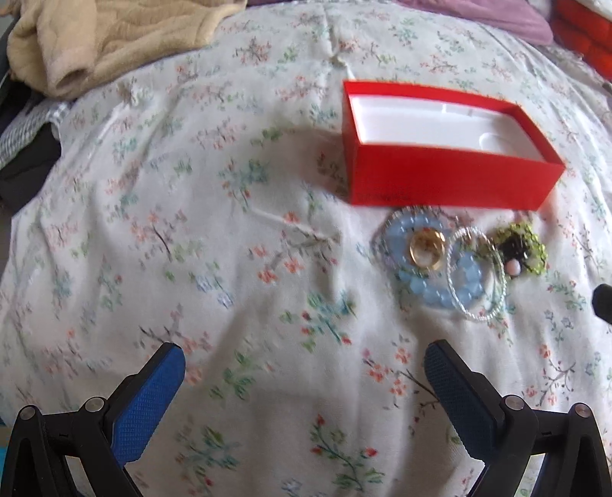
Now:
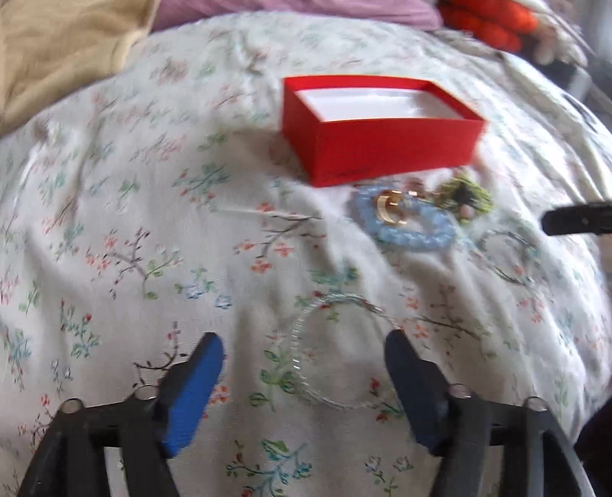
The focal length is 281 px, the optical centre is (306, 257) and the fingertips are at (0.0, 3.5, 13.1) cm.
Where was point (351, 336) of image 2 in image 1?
[317, 368]
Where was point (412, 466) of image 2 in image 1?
out of view
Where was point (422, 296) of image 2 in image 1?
[416, 352]
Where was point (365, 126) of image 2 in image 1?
[415, 152]
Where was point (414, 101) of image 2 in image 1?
[493, 125]
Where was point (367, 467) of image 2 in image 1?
[284, 485]
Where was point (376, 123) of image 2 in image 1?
[430, 151]
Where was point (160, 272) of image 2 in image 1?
[183, 257]
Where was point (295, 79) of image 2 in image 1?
[359, 83]
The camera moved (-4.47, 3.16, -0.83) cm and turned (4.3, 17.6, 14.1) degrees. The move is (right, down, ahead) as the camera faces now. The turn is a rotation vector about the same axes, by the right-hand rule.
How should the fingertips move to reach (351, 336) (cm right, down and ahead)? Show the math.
Same point in image 1: (317, 368)
Lens distortion: small
Corrected for the turn = (317, 368) rotated by (-4.3, -17.6, -14.1) degrees = (260, 400)
Shift in x = 260 - 351 = -91 px
Pixels from centre = 260 - 306 = -46 px
Depth = (focal length × move right - pixels from centre × move ahead) / shift = (281 × (-4.47) - (-46) × (-0.83)) / (-91) = (-1256.07 - 38.18) / (-91) = -1294.25 / (-91) = 14.2 cm
Right of the camera ≈ 2.4 cm
Down from the camera ≈ 4.2 cm
From the fingertips = (right, down, depth) - fingertips = (2.4, 4.2, 14.2) - (0.0, 3.5, 13.1) = (2.4, 0.7, 1.1) cm
Would closing now pinch that exact spot? maybe
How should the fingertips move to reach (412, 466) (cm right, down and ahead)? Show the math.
Same point in image 1: out of view, so can't triangulate
Depth ≈ 11.4 cm
Right of the camera ≈ 5.8 cm
Down from the camera ≈ 11.5 cm
From the fingertips = (right, down, depth) - fingertips = (5.8, 11.5, 11.4) - (0.0, 3.5, 13.1) = (5.8, 8.0, -1.7) cm
Would closing now pinch that exact spot? no
